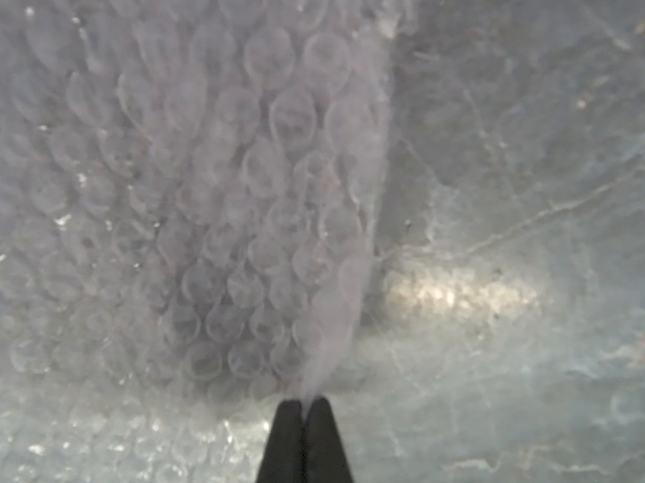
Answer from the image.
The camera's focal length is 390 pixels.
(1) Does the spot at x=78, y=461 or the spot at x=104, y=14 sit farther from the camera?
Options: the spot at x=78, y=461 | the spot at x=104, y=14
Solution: the spot at x=78, y=461
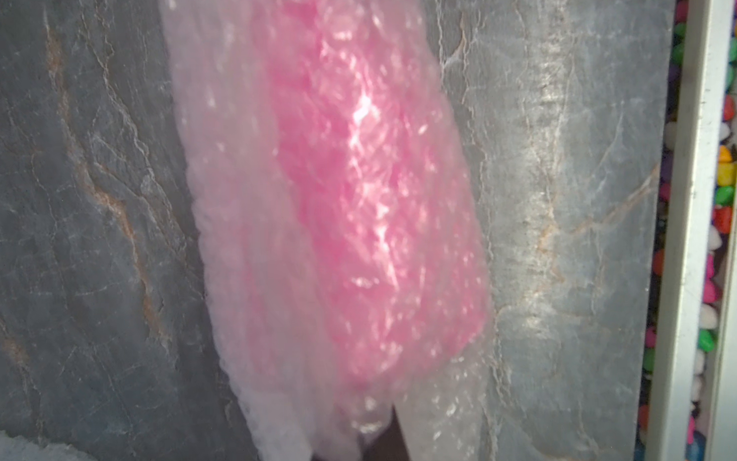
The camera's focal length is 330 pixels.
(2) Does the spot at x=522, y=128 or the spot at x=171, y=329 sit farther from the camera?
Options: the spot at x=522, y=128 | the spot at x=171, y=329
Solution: the spot at x=171, y=329
